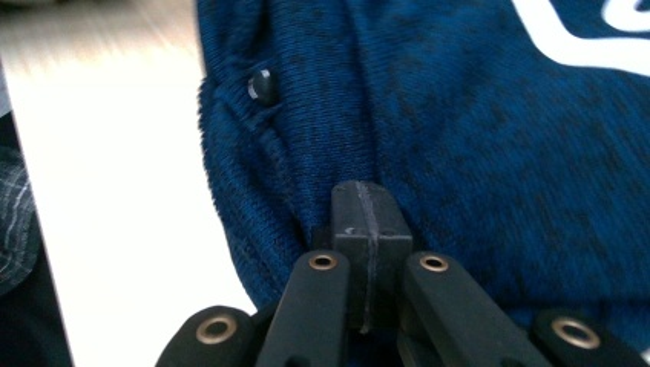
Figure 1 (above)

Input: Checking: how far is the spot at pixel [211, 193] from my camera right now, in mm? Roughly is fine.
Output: 120 mm
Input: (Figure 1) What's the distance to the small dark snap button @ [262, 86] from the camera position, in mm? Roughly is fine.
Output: 138 mm
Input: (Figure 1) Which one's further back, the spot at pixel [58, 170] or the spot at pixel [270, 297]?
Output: the spot at pixel [58, 170]
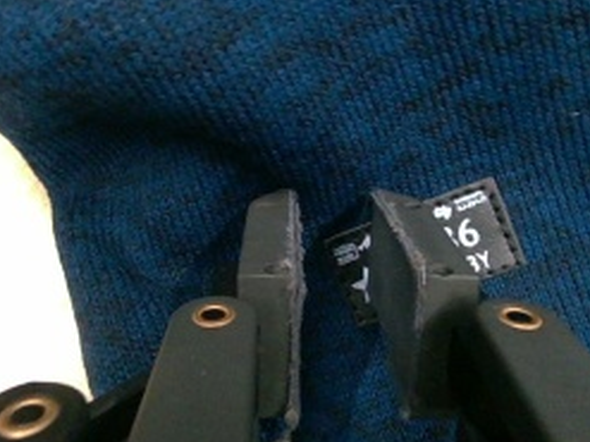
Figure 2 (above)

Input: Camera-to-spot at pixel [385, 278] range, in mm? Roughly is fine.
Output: 92 mm
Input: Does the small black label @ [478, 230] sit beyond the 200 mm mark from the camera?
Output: no
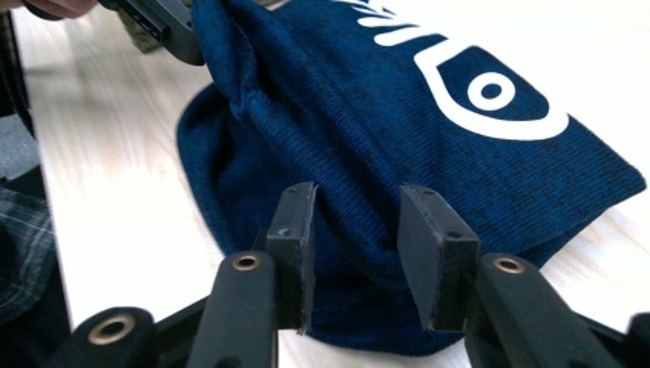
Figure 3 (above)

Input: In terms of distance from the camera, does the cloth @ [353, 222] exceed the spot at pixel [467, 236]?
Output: yes
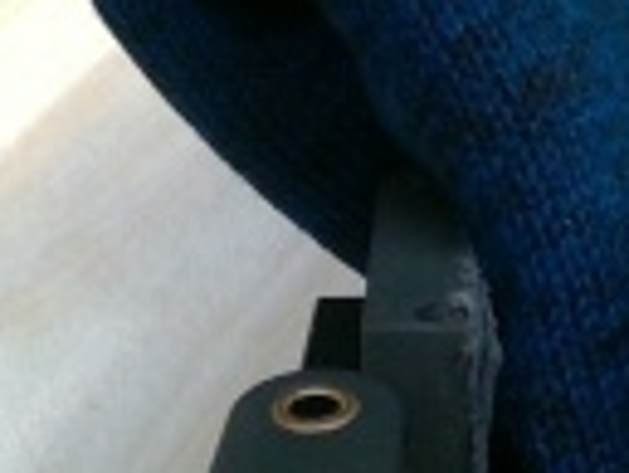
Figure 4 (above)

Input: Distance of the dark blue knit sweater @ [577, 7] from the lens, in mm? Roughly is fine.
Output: 97 mm
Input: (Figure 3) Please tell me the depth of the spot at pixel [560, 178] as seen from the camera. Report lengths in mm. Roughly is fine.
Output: 142 mm
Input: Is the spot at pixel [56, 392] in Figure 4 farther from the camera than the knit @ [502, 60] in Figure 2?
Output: yes
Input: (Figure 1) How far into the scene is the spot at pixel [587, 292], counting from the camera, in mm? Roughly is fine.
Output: 89 mm
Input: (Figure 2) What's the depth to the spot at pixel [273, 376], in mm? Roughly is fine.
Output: 76 mm
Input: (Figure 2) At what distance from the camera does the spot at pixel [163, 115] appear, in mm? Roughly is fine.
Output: 98 mm
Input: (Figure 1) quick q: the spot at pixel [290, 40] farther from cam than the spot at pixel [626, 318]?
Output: yes
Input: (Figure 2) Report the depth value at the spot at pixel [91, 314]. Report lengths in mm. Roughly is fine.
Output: 99 mm
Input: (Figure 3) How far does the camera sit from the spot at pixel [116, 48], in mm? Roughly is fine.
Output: 316 mm
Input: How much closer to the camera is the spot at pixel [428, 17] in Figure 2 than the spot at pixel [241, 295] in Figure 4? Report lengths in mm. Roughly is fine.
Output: 109 mm
